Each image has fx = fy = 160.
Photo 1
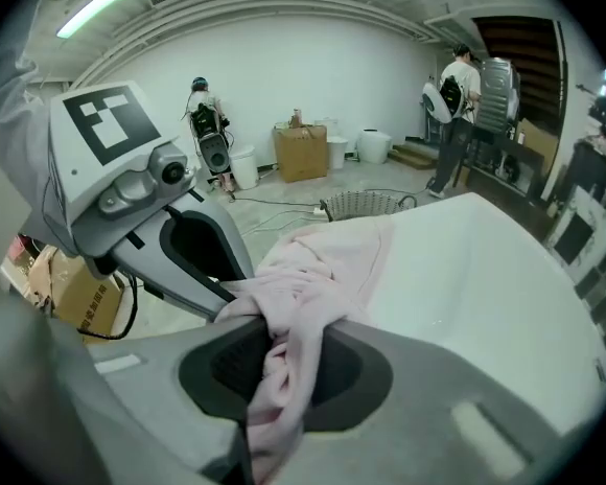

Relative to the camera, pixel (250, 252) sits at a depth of 3.6 ft.
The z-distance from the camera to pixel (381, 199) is 2.4 ft.
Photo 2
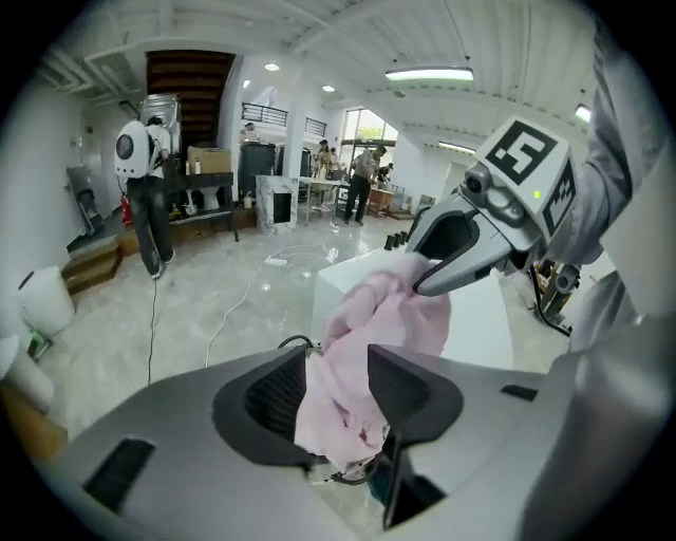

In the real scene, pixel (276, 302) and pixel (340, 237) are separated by 5.5 ft, point to point.
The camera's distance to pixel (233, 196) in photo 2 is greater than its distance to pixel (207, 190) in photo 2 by 0.9 ft.
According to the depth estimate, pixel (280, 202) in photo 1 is 5.3 ft from the camera.
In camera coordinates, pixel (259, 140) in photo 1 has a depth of 7.1 ft.
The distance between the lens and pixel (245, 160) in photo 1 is 5.6 ft.
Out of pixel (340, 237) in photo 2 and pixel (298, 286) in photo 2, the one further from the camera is pixel (340, 237) in photo 2.
